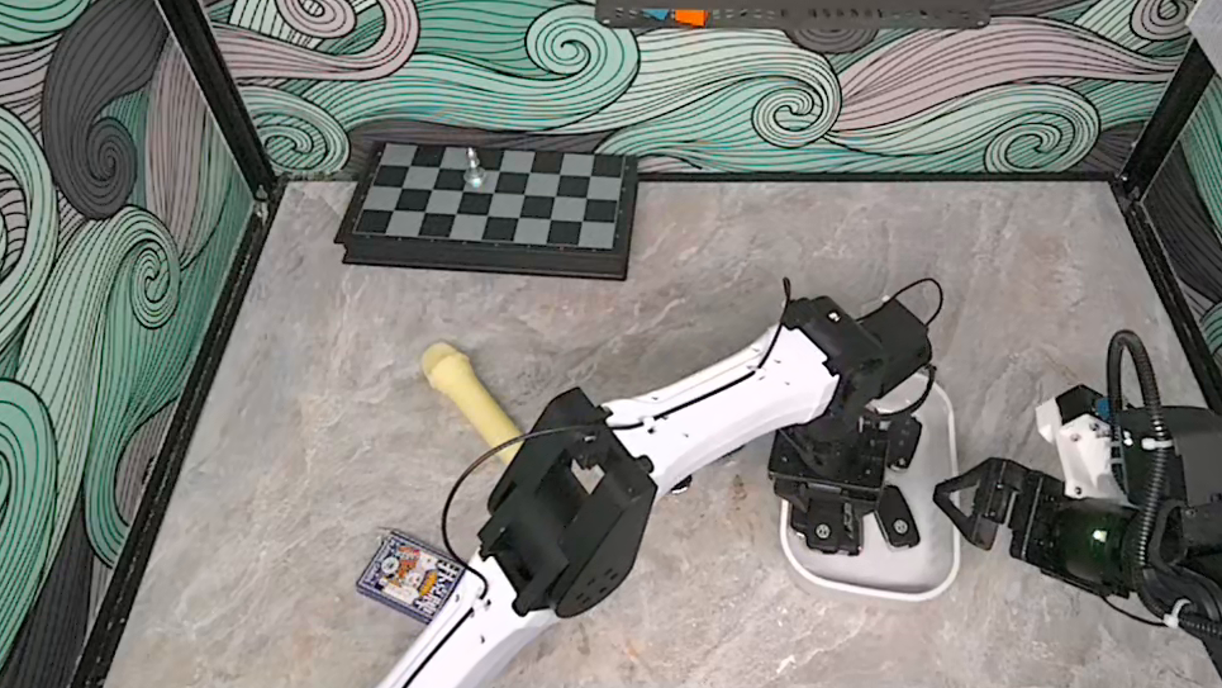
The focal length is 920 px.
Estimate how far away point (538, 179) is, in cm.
120.0
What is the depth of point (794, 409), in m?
0.664
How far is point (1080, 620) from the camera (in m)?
0.866
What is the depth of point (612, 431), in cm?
58.9
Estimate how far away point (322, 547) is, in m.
0.914
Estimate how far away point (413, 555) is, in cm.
88.7
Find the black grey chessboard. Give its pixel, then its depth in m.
(418, 204), 1.155 m
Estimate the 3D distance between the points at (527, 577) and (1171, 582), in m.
0.394
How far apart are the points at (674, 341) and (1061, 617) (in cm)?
47.7
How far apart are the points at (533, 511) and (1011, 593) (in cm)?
52.8
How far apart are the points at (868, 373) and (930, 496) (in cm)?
31.9
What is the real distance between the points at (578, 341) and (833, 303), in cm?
42.5
